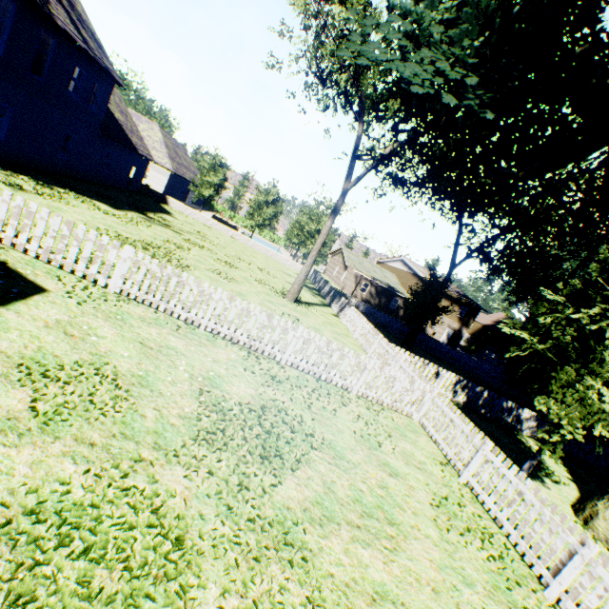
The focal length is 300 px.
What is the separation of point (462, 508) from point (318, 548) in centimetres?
420

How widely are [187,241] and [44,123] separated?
9210 mm

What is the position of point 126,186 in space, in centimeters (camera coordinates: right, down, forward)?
(-1643, -1091, 2805)

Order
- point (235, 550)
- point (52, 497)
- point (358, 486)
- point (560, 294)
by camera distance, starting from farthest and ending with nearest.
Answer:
point (560, 294) > point (358, 486) > point (235, 550) > point (52, 497)

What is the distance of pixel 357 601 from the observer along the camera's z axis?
366cm

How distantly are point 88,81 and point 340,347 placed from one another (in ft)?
71.9

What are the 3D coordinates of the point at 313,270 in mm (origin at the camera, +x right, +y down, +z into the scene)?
(1043, -3897, 35125)

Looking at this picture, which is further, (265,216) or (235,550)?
(265,216)

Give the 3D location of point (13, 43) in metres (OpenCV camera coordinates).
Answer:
(-12.45, -11.19, 13.04)

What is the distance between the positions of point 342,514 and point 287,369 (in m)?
4.44

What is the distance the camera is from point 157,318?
7746mm

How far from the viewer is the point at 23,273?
21.9 feet

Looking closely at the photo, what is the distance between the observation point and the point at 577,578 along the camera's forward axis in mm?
6383

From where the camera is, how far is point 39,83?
49.3ft

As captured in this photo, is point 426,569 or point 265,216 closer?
point 426,569

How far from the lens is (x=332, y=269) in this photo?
167 feet

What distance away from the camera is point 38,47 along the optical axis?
1420cm

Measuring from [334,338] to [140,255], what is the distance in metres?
9.74

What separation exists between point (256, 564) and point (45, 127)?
22.7 m

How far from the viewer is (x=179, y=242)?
1805 cm

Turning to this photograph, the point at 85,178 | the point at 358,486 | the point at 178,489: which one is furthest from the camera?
the point at 85,178

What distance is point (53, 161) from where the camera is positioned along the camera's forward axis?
18266 mm
